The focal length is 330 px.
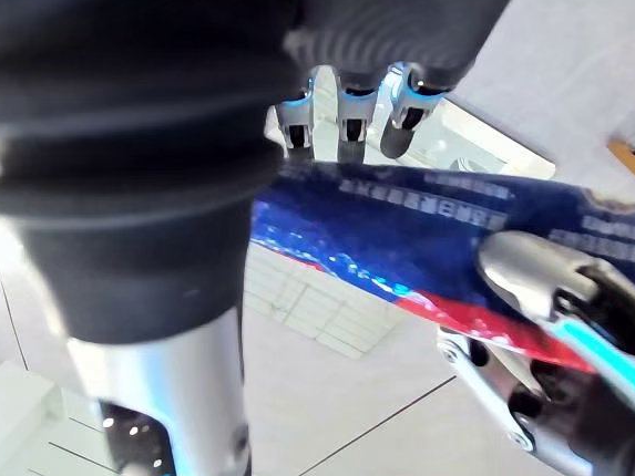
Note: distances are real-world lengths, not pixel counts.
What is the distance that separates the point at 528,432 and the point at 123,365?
0.174 m

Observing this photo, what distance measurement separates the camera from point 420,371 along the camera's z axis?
0.658 m

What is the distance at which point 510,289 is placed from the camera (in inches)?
3.54

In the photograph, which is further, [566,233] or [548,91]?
[548,91]

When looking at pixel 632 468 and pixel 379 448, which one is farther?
pixel 379 448

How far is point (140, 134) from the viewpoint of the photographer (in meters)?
0.047

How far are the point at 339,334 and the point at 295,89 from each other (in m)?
0.626

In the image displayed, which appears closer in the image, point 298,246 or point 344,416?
point 298,246

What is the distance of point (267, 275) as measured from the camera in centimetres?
60.5

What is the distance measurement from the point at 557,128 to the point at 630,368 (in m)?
0.471

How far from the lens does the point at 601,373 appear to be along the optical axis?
7.8 cm

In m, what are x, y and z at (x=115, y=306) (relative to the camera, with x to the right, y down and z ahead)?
(-0.033, 0.011, 0.054)

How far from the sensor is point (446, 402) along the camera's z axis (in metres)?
0.691

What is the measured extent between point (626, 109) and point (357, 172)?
481mm

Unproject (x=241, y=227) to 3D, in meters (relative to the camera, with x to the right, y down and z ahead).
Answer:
(-0.014, -0.002, 0.061)

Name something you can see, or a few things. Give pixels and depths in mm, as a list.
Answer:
- tube [436,220]: 109 mm

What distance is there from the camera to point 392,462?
877mm

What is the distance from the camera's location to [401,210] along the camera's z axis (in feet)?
0.371
